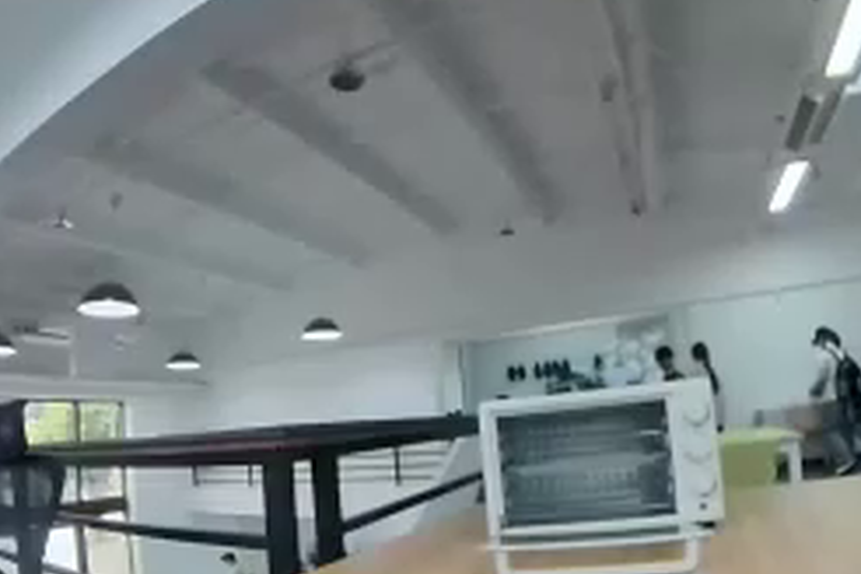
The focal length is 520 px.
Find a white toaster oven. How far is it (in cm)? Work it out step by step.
Pixel: (607, 467)
Edges: (488, 497), (718, 472)
Span in pixels = √((718 - 488)² + (497 - 472)²) = 231 px
True span ≈ 42.0 cm
Distance = focal length × true span / span in pixels = 520 × 42.0 / 231 = 94.5 cm
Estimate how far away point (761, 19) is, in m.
3.110
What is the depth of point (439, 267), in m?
6.680
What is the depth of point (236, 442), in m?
1.081
